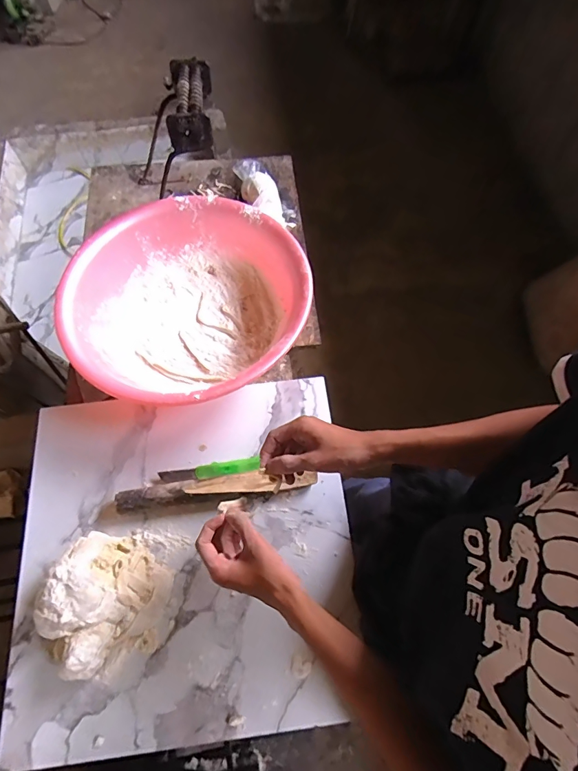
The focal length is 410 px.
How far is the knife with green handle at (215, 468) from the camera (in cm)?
65.1
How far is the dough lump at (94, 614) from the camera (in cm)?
55.6
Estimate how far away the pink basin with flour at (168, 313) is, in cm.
73.0
